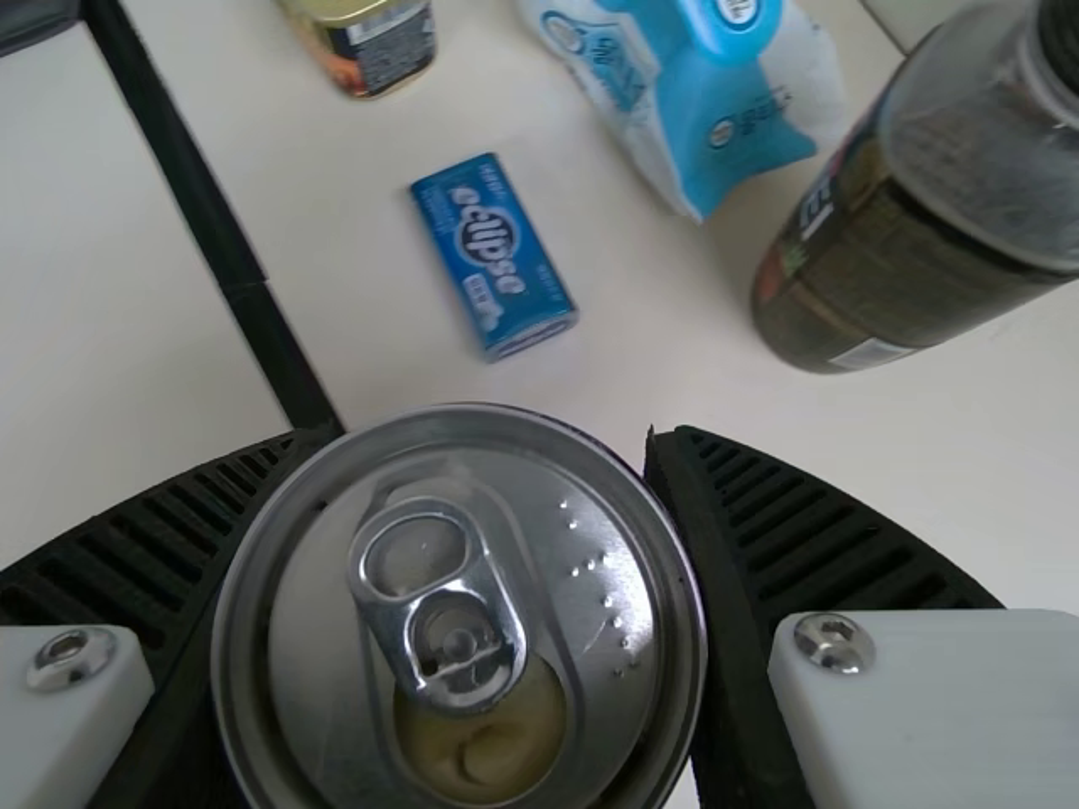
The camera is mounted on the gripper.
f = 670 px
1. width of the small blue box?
3.7 cm
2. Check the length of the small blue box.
8.0 cm
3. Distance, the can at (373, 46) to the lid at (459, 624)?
26.4 cm
